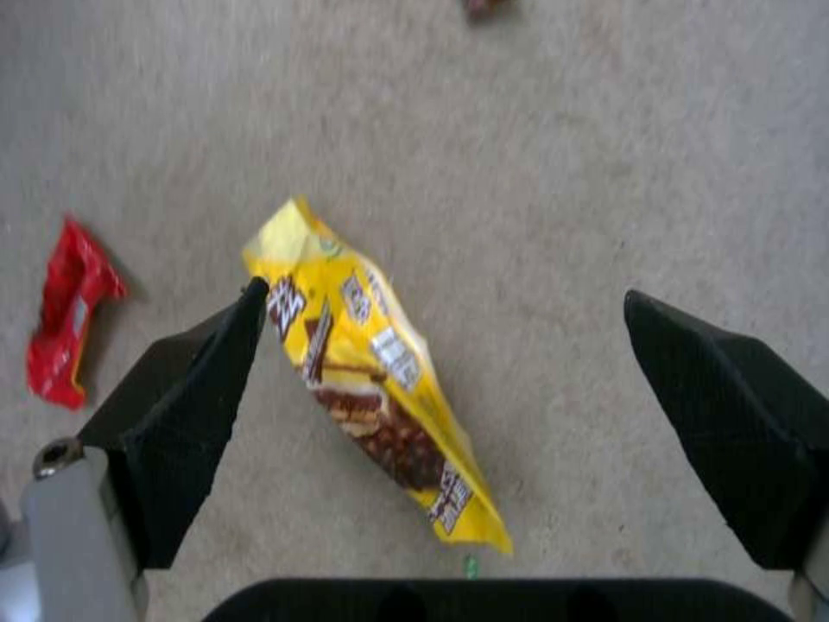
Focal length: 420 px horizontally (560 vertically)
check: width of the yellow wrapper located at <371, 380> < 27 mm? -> Nope.
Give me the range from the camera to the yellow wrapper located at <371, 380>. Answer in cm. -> 24
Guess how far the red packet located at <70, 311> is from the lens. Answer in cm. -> 20
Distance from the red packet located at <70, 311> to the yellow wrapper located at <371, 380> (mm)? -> 151
